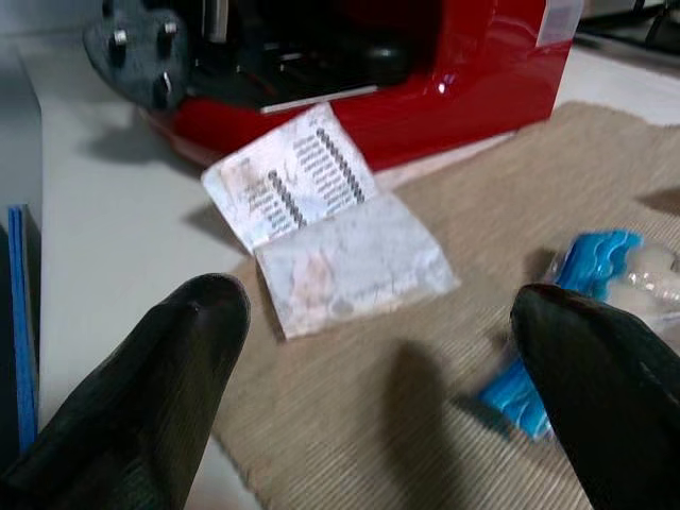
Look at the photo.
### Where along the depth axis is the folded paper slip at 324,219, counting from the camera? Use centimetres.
19.1 cm, roughly.

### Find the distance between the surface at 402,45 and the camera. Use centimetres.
About 23.2 cm from the camera.

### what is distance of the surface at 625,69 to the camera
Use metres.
Estimated at 0.383 m.

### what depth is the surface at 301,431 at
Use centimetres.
12.6 cm or so.

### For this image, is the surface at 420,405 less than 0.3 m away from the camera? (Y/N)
Y

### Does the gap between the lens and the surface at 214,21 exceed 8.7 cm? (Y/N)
Y

